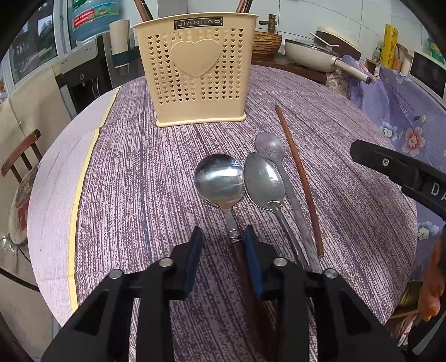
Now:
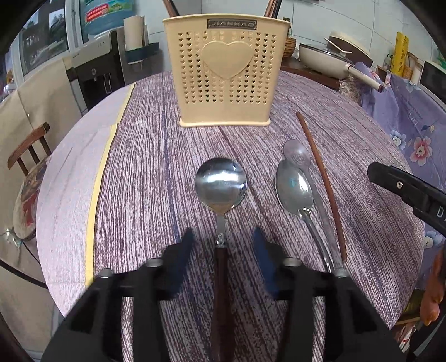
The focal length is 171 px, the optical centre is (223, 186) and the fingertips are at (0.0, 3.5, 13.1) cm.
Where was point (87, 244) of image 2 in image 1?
[70, 241]
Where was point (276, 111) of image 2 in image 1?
[253, 106]
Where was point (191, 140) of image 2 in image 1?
[165, 139]
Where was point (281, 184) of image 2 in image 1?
[249, 177]
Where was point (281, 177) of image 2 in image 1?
[250, 170]
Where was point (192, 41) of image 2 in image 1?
[161, 43]
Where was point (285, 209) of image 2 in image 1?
[254, 202]
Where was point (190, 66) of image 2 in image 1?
[161, 68]
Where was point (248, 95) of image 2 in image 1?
[220, 91]
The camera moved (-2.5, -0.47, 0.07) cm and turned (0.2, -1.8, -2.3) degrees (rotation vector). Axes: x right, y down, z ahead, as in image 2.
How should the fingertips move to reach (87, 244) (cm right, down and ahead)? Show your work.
Same point in image 1: (70, 241)
Lens distortion: too large to triangulate
Estimated depth ≈ 11.8 cm
Right of the camera ≈ -13.0 cm
Down from the camera ≈ 5.5 cm
Offset = (right, down, depth) - fingertips = (-13.0, 5.5, 11.8) - (0.0, 3.5, 13.1) = (-13.0, 2.0, -1.3) cm
Is that point where the fingertips would close? no
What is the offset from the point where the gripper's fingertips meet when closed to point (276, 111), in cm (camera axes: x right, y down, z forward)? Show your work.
Same point in image 1: (253, 106)
Lens distortion: too large to triangulate
Estimated depth ≈ 26.5 cm
Right of the camera ≈ 9.1 cm
Down from the camera ≈ -13.0 cm
Offset = (right, down, depth) - fingertips = (9.1, -13.0, 26.5) - (0.0, 3.5, 13.1) = (9.1, -16.5, 13.4) cm
Is that point where the fingertips would close? no
